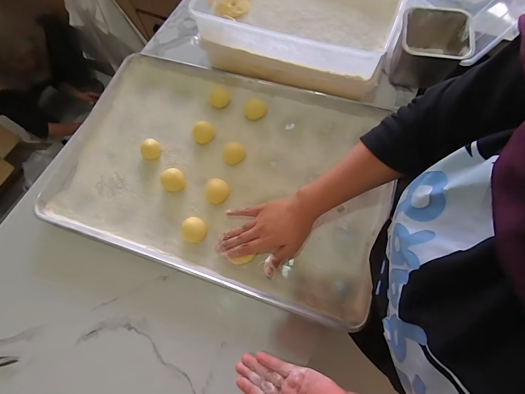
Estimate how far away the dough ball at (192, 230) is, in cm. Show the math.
Edge pixels: (194, 216), (194, 243)
True span ≈ 4.7 cm
Span in the image = 243 - 216 = 27 px
Focal length ≈ 270 px
Depth = focal length * true span / span in the image = 270 * 4.7 / 27 = 47.0 cm
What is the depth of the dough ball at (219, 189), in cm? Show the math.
Edge pixels: (217, 178), (217, 205)
True span ≈ 4.9 cm
Span in the image = 205 - 178 = 27 px
Depth = focal length * true span / span in the image = 270 * 4.9 / 27 = 49.0 cm
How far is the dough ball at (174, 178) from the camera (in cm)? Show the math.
Edge pixels: (159, 180), (185, 180)
True span ≈ 4.9 cm
Span in the image = 185 - 159 = 26 px
Depth = focal length * true span / span in the image = 270 * 4.9 / 26 = 50.9 cm
